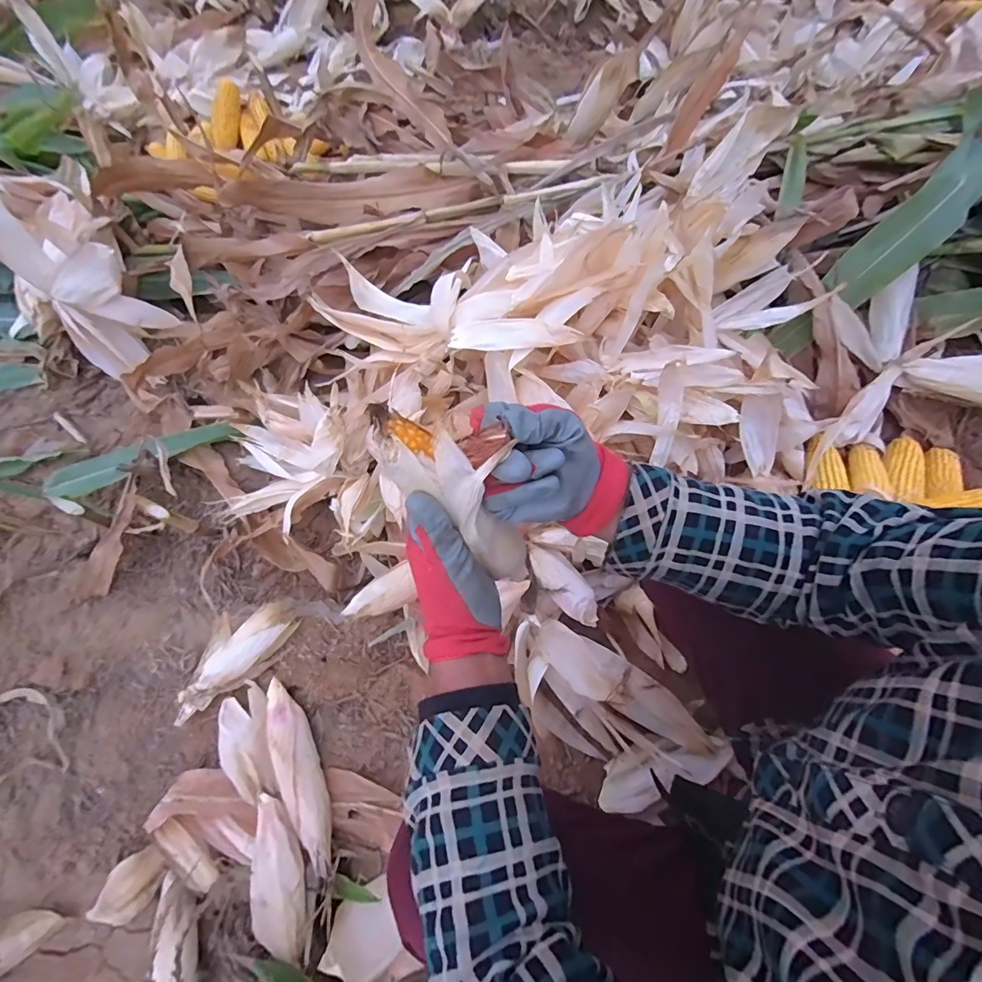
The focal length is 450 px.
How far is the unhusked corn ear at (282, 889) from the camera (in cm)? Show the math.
Edge pixels: (269, 795), (281, 960)
True size ≈ 22.5 cm
Size in pixels = √((281 - 269)² + (960 - 795)²) = 165 px
Depth = focal length × true size / size in pixels = 450 × 22.5 / 165 = 61.4 cm
